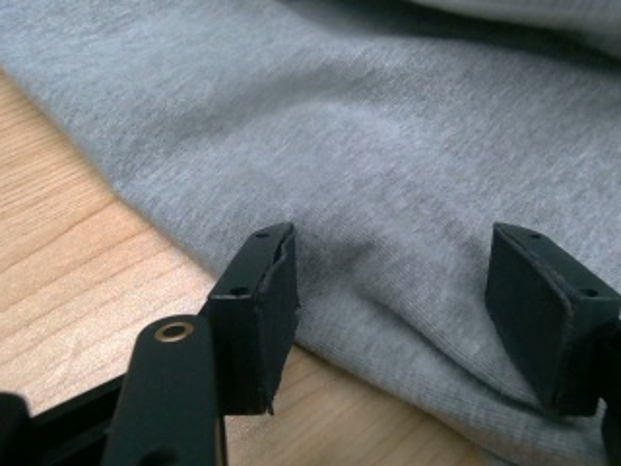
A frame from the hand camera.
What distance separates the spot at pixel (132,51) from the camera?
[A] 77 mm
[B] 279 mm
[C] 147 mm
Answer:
[C]
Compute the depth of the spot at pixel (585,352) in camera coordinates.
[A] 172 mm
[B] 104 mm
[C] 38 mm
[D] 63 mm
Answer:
[D]
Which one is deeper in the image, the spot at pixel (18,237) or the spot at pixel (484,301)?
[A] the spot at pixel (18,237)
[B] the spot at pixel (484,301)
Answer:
[A]
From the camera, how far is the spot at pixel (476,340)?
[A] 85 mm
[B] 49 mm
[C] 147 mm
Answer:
[A]
